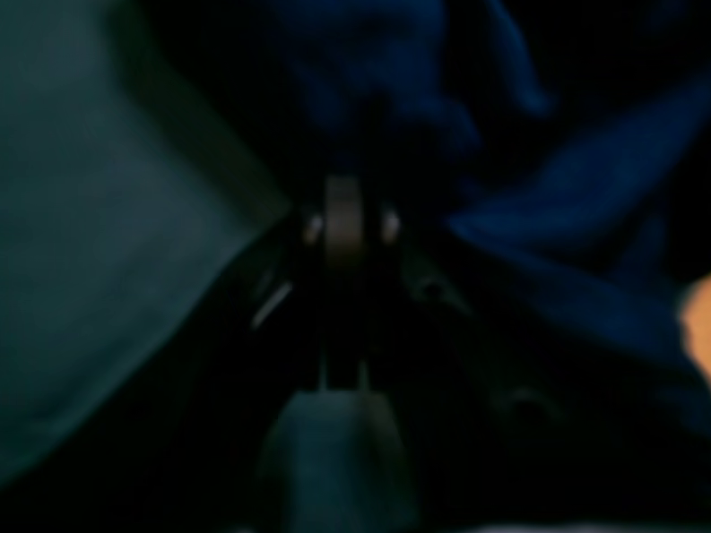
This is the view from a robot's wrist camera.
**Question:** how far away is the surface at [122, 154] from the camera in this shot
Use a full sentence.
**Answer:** The estimated depth of the surface at [122, 154] from the camera is 13.6 cm.

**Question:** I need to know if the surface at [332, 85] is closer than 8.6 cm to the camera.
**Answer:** no

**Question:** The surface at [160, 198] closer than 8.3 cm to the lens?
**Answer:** no

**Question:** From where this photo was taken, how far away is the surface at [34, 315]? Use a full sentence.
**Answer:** Relative to the camera, the surface at [34, 315] sits at a depth of 12.5 cm.

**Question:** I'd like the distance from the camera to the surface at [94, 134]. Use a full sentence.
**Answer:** The image puts the surface at [94, 134] at a depth of 13.4 cm.

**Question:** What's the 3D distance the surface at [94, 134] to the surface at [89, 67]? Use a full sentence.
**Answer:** The vector from the surface at [94, 134] to the surface at [89, 67] has a length of 2.0 cm.

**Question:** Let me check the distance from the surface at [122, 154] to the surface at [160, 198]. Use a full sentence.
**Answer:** The 3D distance between the surface at [122, 154] and the surface at [160, 198] comes to 1.6 cm.

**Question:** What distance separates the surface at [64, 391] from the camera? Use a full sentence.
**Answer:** The range from the camera to the surface at [64, 391] is 12.5 cm.

